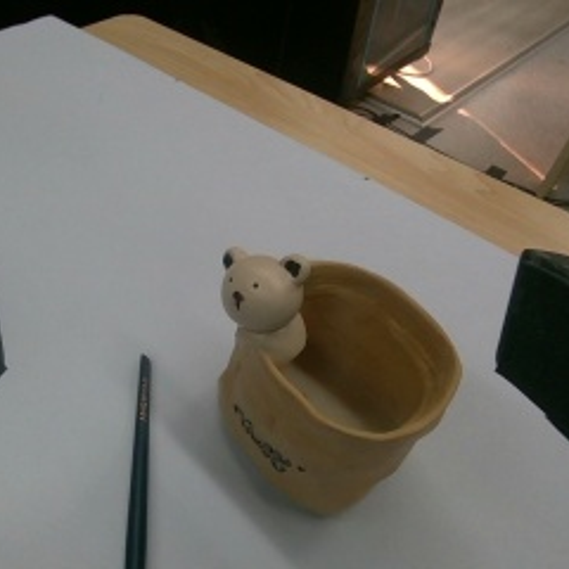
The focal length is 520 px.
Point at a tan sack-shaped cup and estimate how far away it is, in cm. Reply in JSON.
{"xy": [325, 392], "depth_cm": 24.6}
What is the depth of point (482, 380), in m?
0.260
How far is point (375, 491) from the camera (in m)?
0.222
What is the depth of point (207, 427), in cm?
24.0
